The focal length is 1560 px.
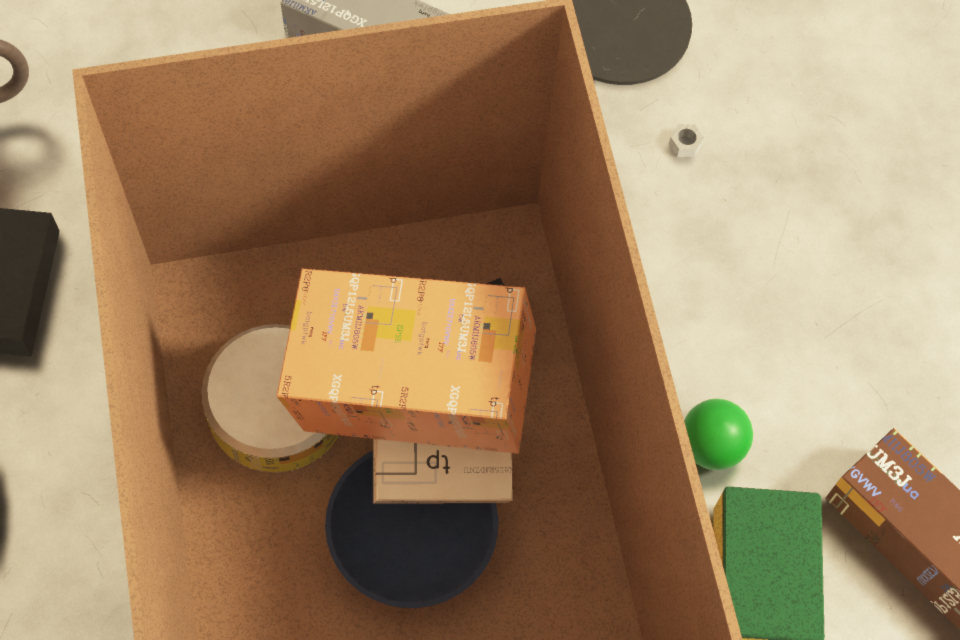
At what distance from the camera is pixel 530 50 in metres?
0.852

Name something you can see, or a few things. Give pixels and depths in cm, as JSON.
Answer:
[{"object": "nut", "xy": [689, 133], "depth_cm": 104.0}, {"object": "bowl", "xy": [406, 542], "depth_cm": 91.7}]

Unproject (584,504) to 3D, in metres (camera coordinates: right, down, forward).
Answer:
(0.062, 0.110, 0.934)

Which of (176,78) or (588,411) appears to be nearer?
(176,78)

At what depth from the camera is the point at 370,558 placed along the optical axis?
35.86 inches

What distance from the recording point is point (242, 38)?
41.94 inches

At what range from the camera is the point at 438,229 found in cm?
100.7

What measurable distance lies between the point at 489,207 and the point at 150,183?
22.5 centimetres

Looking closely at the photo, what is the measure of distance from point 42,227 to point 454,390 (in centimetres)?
32.3

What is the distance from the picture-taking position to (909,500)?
90.0cm

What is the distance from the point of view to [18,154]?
102.3 centimetres

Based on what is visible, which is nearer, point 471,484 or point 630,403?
point 630,403

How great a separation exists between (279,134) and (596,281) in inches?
7.74

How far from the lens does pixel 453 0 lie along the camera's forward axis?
1.084 m

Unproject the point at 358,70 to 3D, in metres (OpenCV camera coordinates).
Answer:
(-0.065, -0.134, 0.837)

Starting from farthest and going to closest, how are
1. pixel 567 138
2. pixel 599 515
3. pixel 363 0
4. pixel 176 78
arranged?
1. pixel 363 0
2. pixel 599 515
3. pixel 567 138
4. pixel 176 78

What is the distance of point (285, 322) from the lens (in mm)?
976

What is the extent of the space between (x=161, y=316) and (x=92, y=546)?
0.492 feet
